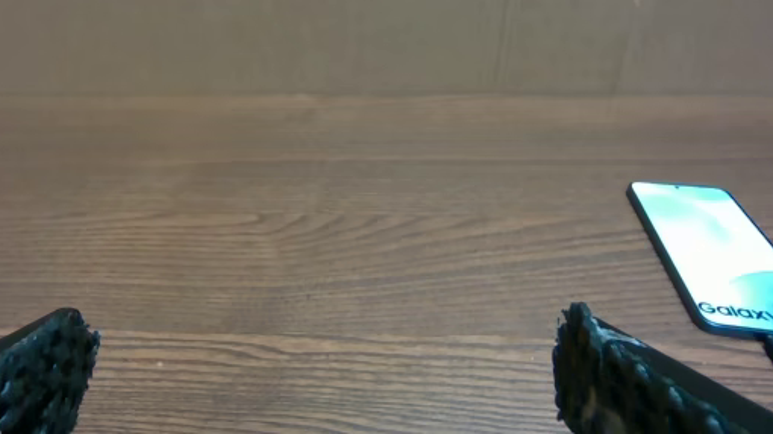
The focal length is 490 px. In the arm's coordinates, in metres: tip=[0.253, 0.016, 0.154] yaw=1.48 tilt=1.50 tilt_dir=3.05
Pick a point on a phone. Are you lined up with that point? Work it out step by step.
Phone: at (744, 292)
Going straight down, the gripper lands: below the picture
Gap right in the picture: about 0.265 m
Gap up in the picture: about 0.163 m
Picture right, in the arm's axes = (cos(yaw), sin(yaw)) = (cos(1.48), sin(1.48)) = (0.091, 0.996)
Picture up, in the arm's axes = (-sin(yaw), cos(yaw)) = (-0.996, 0.091)
Move = gap right * picture right + gap up * picture up = 0.265 * (0.091, 0.996) + 0.163 * (-0.996, 0.091) = (-0.138, 0.279) m
Goal = tip + move = (0.253, 0.016) + (-0.138, 0.279) = (0.115, 0.295) m
Distance to move = sqrt((-0.138)^2 + 0.279^2) = 0.311 m
Lined up (within 0.02 m)? 0.311 >= 0.02, so no
